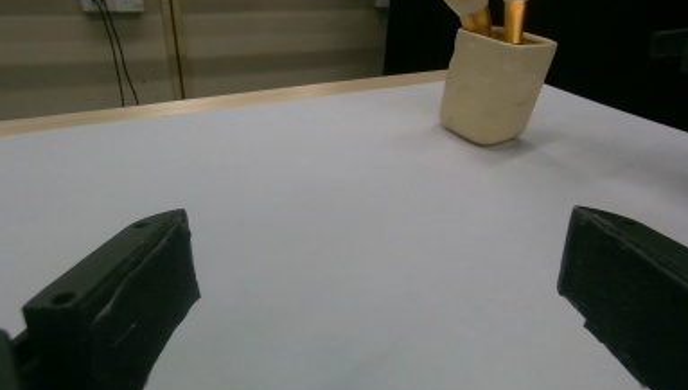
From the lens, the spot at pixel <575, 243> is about 8.9 centimeters away.
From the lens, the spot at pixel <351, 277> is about 24.5 centimeters away.
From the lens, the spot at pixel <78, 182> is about 30.0 centimeters away.
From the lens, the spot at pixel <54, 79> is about 120.9 centimeters away.
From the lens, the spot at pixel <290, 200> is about 31.0 centimeters away.
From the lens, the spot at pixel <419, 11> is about 125.5 centimeters away.
